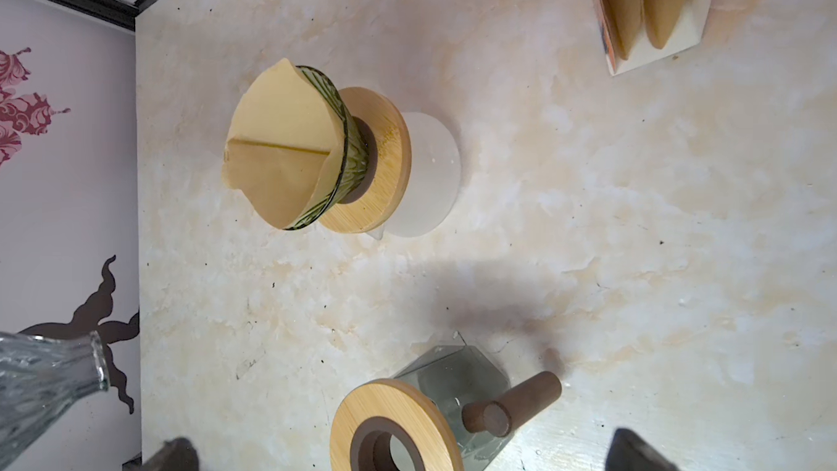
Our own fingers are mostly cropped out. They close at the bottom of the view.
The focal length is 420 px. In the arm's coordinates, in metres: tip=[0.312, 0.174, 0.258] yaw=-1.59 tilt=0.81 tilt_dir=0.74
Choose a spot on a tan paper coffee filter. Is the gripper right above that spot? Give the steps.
Tan paper coffee filter: at (280, 149)
Going straight down, the gripper lands at: (599, 320)
Error right in the image ≈ -0.175 m
Error up in the image ≈ 0.112 m
Image right, in the arm's axes = (cos(yaw), sin(yaw)) = (cos(-1.59), sin(-1.59)) = (-0.019, -1.000)
Image up, in the arm's axes = (-sin(yaw), cos(yaw)) = (1.000, -0.019)
Move = error right × image right + error up × image up = -0.175 × (-0.019, -1.000) + 0.112 × (1.000, -0.019) = (0.115, 0.173) m
New position = tip + move = (0.312, 0.174) + (0.115, 0.173) = (0.427, 0.347) m
Distance to move = √(0.115² + 0.173²) = 0.208 m
Lined up (within 0.02 m)? 0.208 ≥ 0.02, so no
